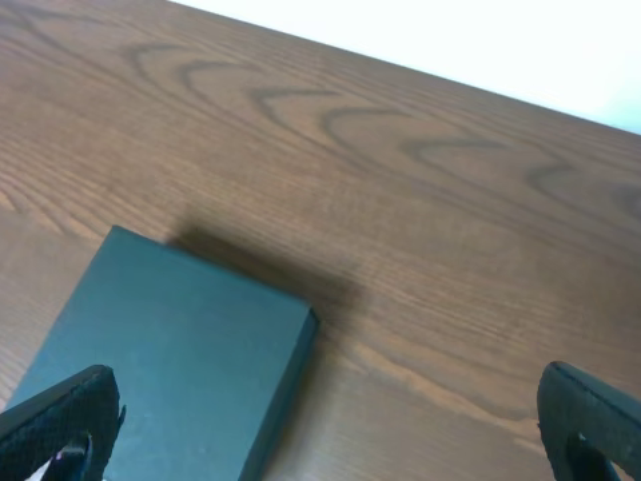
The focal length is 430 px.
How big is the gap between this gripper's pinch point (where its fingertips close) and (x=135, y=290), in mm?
321

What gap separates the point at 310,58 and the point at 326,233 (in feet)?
0.787

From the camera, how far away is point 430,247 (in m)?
0.448

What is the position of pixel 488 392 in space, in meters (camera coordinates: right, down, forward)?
(0.154, 0.139, 0.396)

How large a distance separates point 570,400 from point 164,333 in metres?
0.333

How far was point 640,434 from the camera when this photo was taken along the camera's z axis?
64 millimetres

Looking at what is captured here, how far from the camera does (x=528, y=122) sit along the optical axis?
486 millimetres

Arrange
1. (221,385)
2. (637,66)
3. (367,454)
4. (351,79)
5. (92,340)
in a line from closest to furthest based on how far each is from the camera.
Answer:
(221,385), (92,340), (367,454), (637,66), (351,79)

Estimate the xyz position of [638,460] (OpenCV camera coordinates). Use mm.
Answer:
(46, 32, 62)

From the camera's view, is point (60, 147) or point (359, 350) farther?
point (60, 147)

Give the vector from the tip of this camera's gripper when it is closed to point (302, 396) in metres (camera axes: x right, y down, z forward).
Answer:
(-0.017, 0.113, 0.315)

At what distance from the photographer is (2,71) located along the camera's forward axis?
0.594 m

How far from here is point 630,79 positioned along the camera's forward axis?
1.419ft

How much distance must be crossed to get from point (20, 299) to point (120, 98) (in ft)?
0.893

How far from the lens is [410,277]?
17.30 inches

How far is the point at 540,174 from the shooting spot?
1.523ft

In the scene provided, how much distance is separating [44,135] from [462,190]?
1.698 feet

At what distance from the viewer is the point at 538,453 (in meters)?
0.375

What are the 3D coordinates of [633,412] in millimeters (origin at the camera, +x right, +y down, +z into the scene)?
(50, 28, 69)

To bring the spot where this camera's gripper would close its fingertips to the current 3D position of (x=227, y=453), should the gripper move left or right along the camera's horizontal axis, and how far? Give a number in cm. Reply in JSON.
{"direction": "left", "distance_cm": 6.9}

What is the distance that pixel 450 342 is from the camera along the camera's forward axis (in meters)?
0.414

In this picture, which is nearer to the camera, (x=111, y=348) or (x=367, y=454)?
(x=111, y=348)

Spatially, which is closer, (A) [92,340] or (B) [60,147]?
(A) [92,340]

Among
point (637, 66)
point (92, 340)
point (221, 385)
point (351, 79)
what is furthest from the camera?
point (351, 79)

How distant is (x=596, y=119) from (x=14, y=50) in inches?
30.13

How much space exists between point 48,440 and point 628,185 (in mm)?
535

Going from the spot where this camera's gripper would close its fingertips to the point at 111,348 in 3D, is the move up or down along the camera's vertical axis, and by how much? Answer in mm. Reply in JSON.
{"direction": "down", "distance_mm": 55}
